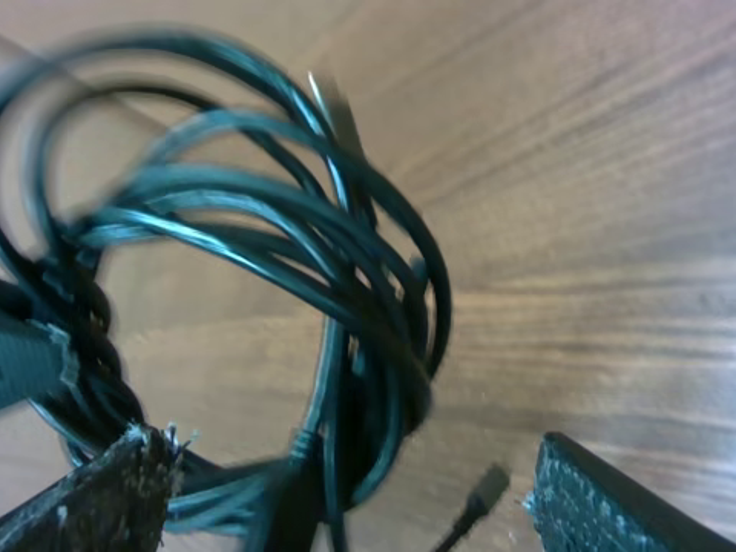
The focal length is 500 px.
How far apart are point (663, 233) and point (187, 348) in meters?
0.556

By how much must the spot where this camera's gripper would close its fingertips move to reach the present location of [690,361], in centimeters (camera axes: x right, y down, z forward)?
(13.7, 0.1, 11.4)

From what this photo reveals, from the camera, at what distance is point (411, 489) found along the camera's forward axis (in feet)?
0.971

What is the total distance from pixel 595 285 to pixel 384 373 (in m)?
0.173

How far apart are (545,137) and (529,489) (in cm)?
20.1

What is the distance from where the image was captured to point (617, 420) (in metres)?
0.223

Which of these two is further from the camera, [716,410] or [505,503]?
[505,503]

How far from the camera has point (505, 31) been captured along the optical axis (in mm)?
364

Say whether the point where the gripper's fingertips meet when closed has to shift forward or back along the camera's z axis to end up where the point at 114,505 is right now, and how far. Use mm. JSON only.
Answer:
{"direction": "back", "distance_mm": 23}

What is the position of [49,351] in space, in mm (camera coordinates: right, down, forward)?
(-80, 19, 123)

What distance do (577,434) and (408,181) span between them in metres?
0.227

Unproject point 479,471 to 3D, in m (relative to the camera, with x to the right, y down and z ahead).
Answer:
(0.059, 0.104, 0.266)

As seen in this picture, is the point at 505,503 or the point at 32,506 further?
the point at 505,503

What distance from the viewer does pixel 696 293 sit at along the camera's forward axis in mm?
215

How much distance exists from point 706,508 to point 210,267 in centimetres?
59.2

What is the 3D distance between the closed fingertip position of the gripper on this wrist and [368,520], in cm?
24.9

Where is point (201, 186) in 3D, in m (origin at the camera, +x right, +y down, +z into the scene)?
(-0.038, -0.020, 0.111)

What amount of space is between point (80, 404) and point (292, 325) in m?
0.323

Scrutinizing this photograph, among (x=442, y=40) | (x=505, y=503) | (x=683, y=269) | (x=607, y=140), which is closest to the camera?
(x=683, y=269)

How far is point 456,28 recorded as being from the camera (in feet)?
1.356

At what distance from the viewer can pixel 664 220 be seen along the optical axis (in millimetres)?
235

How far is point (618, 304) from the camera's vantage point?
0.784 feet

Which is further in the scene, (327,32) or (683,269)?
(327,32)

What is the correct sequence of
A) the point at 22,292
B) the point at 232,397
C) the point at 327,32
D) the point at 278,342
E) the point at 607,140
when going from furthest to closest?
the point at 327,32 → the point at 232,397 → the point at 278,342 → the point at 607,140 → the point at 22,292

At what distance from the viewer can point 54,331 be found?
124mm

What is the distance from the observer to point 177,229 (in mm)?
112

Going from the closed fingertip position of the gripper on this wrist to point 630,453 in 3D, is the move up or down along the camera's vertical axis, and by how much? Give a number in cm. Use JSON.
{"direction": "down", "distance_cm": 4.2}
